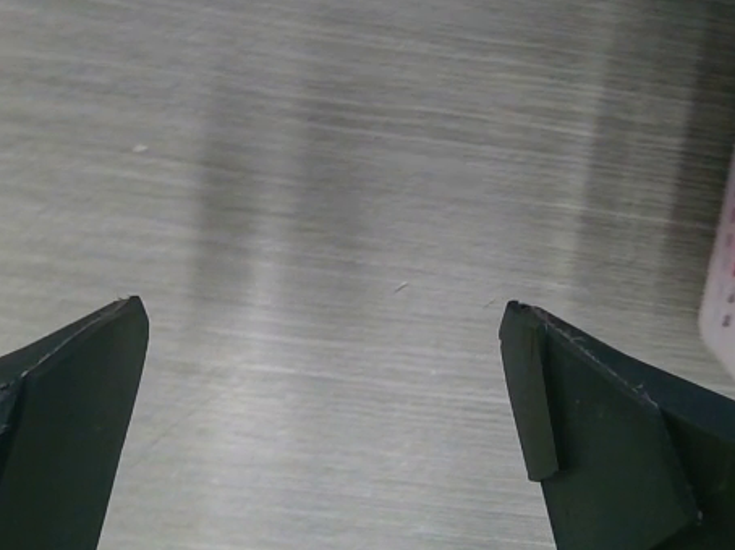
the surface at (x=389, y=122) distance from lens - 0.267 metres
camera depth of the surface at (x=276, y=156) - 0.264 metres
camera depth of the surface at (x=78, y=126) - 0.254 metres
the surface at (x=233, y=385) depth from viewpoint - 0.276 metres
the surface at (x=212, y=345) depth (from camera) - 0.273 metres
